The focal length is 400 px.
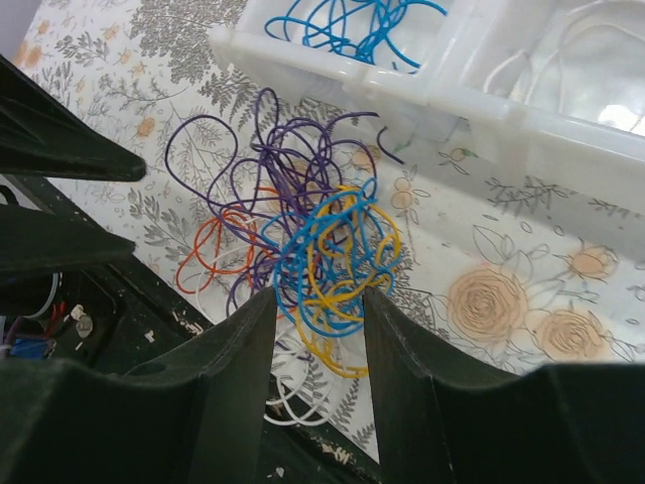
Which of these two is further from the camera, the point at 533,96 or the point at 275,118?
the point at 275,118

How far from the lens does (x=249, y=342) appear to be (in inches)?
3.75

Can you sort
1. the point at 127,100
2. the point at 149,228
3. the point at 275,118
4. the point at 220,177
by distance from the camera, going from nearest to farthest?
the point at 275,118, the point at 220,177, the point at 149,228, the point at 127,100

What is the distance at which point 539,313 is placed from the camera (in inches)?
7.94

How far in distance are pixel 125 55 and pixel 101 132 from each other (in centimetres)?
8.1

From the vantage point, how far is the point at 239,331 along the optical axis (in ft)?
0.326

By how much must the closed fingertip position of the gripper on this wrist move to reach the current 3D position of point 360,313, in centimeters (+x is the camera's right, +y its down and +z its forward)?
(2.3, 1.9, 8.0)

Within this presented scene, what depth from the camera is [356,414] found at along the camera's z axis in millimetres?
234

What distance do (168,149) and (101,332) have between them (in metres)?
0.167

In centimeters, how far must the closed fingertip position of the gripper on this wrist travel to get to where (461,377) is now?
8.5

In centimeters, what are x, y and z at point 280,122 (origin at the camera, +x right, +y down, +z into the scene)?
(-3.1, -9.2, 29.4)

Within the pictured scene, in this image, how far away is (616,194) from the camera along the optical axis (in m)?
0.176

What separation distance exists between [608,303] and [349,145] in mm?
171

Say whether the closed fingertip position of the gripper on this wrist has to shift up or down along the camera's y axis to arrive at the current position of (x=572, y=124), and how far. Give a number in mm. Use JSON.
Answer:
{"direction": "up", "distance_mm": 62}

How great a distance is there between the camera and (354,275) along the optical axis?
0.772 ft

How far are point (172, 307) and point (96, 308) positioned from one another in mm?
83

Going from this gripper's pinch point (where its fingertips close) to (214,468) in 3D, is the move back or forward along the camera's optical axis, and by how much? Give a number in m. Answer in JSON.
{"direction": "back", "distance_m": 0.078}

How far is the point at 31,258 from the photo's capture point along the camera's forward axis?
16.9 cm

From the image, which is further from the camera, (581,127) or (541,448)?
(581,127)

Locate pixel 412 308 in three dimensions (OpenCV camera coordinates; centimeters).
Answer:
(5.2, 3.6, 23.0)

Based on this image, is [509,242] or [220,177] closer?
[509,242]

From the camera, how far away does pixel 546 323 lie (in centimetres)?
20.0

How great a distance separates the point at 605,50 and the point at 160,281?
13.07 inches

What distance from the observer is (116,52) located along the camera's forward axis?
40.0cm

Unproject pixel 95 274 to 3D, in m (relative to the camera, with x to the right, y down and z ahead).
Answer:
(-0.208, 0.026, 0.358)

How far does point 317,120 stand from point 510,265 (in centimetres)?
15.9

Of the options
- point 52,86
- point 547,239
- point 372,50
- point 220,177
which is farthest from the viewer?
point 52,86
